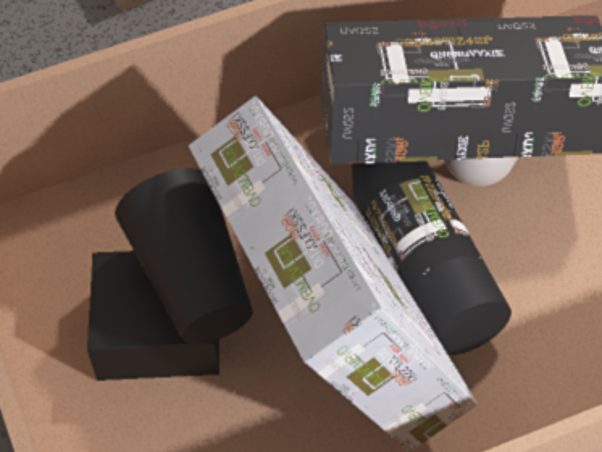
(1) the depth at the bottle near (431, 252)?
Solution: The bottle near (431, 252) sits about 1.058 metres away.
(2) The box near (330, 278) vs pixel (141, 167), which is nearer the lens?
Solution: The box near (330, 278) is closer to the camera.
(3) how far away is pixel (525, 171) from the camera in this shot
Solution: 1.167 metres, roughly.
